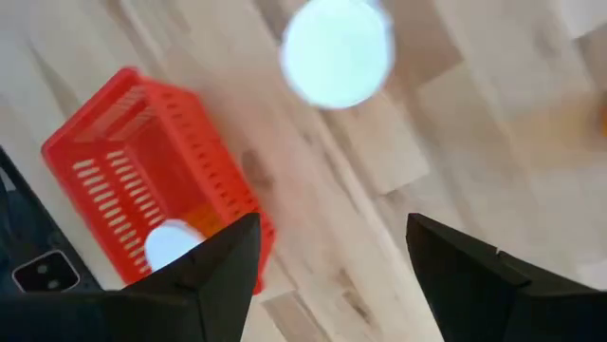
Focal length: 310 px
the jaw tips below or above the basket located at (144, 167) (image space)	Below.
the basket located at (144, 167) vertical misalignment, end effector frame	Down 3 cm.
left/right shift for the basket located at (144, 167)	Left 15 cm.
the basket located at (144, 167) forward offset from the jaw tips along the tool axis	15 cm.
